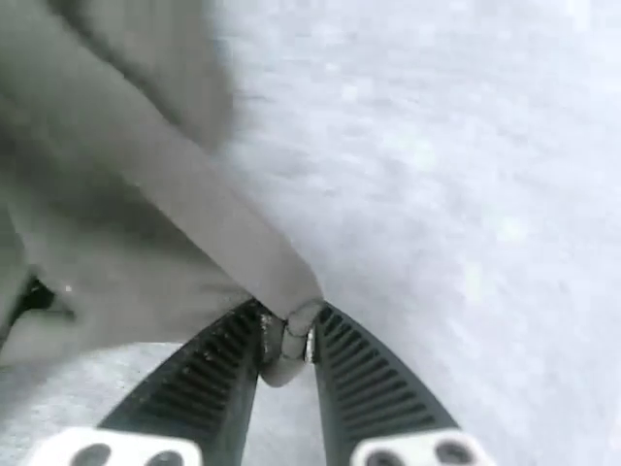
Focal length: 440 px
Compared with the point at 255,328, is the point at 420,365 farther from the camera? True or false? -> true
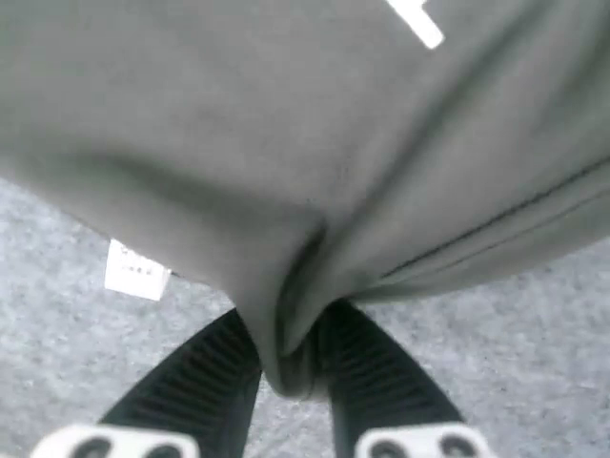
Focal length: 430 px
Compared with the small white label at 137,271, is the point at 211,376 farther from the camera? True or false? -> false
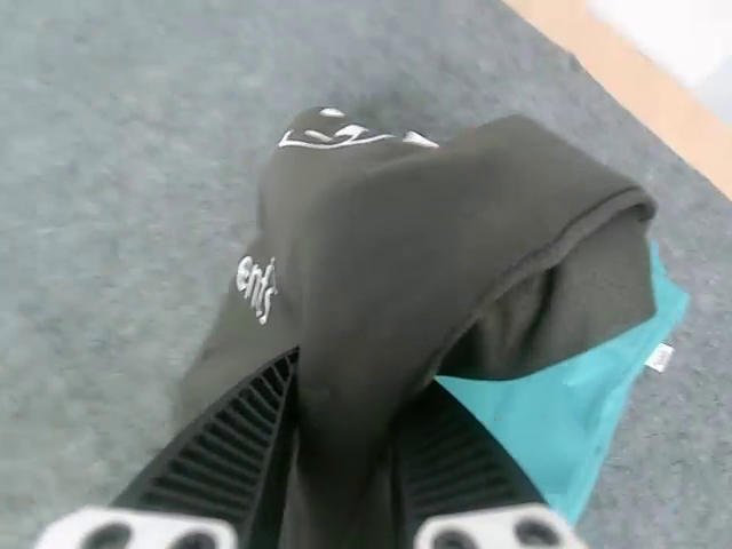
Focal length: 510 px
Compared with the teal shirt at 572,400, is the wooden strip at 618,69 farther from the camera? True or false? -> true
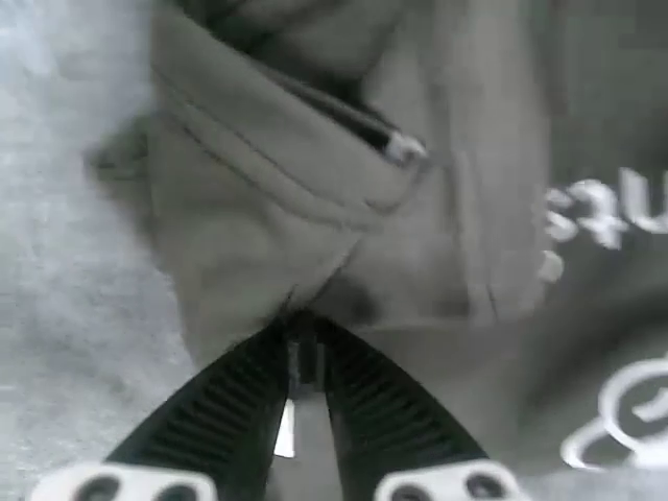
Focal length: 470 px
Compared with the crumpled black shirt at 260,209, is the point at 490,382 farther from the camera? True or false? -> true
